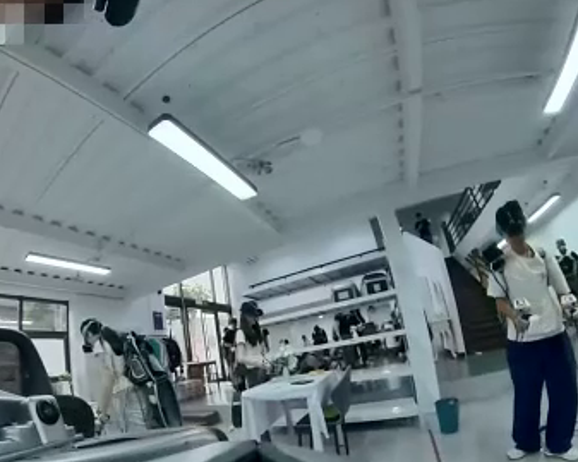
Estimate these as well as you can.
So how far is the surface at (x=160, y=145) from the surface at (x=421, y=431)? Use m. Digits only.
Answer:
2.96
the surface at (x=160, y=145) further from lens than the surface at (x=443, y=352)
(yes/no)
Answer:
no
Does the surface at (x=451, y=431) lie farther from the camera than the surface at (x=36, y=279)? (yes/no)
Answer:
no
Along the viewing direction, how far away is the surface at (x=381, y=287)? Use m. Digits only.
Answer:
2.33
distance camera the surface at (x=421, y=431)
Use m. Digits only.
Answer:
1.51
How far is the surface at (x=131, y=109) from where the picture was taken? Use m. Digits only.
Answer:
1.47
